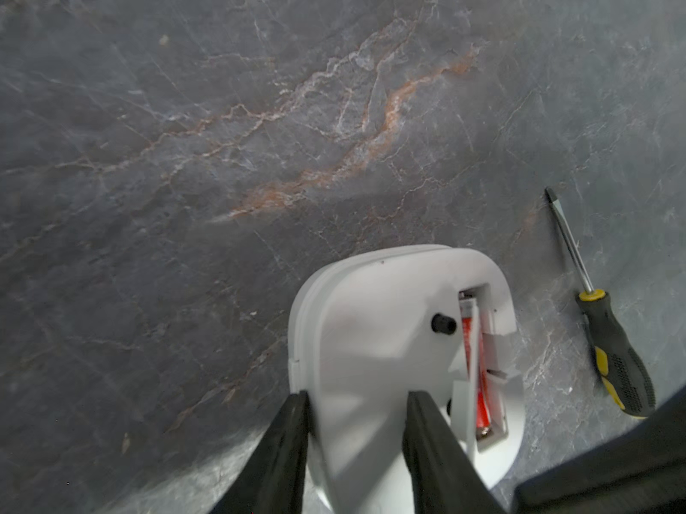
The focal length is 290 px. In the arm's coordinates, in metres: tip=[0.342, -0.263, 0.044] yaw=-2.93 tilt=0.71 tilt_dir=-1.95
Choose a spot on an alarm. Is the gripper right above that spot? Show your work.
Alarm: at (375, 330)
Spot straight below the gripper: (353, 411)
Error right in the picture ≈ 0.005 m
Error up in the picture ≈ 0.025 m
Picture right, in the arm's axes = (cos(yaw), sin(yaw)) = (cos(-2.93), sin(-2.93)) = (-0.978, -0.210)
Picture up, in the arm's axes = (-sin(yaw), cos(yaw)) = (0.210, -0.978)
Move = error right × picture right + error up × picture up = 0.005 × (-0.978, -0.210) + 0.025 × (0.210, -0.978) = (0.000, -0.025) m
Target = tip + move = (0.342, -0.263) + (0.000, -0.025) = (0.342, -0.288) m
Length of the move = √(0.000² + (-0.025)²) = 0.025 m
Lined up (within 0.02 m)? 0.025 ≥ 0.02, so no
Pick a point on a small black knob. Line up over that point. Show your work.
Small black knob: at (443, 324)
Spot straight below the gripper: (353, 411)
Error right in the picture ≈ 0.031 m
Error up in the picture ≈ 0.026 m
Picture right, in the arm's axes = (cos(yaw), sin(yaw)) = (cos(-2.93), sin(-2.93)) = (-0.978, -0.210)
Picture up, in the arm's axes = (-sin(yaw), cos(yaw)) = (0.210, -0.978)
Move = error right × picture right + error up × picture up = 0.031 × (-0.978, -0.210) + 0.026 × (0.210, -0.978) = (-0.025, -0.032) m
Target = tip + move = (0.342, -0.263) + (-0.025, -0.032) = (0.317, -0.295) m
Length of the move = √((-0.025)² + (-0.032)²) = 0.041 m
Lined up before moving (within 0.02 m)? 0.041 ≥ 0.02, so no
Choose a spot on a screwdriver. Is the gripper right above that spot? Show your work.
Screwdriver: at (615, 361)
Spot straight below the gripper: (353, 411)
Error right in the picture ≈ 0.198 m
Error up in the picture ≈ -0.010 m (as if seen from straight overhead; perspective puts the point's pixel above the landing spot)
Picture right, in the arm's axes = (cos(yaw), sin(yaw)) = (cos(-2.93), sin(-2.93)) = (-0.978, -0.210)
Picture up, in the arm's axes = (-sin(yaw), cos(yaw)) = (0.210, -0.978)
Move = error right × picture right + error up × picture up = 0.198 × (-0.978, -0.210) + (-0.010) × (0.210, -0.978) = (-0.196, -0.032) m
Target = tip + move = (0.342, -0.263) + (-0.196, -0.032) = (0.146, -0.295) m
Length of the move = √((-0.196)² + (-0.032)²) = 0.199 m
Lined up (within 0.02 m)? 0.199 ≥ 0.02, so no
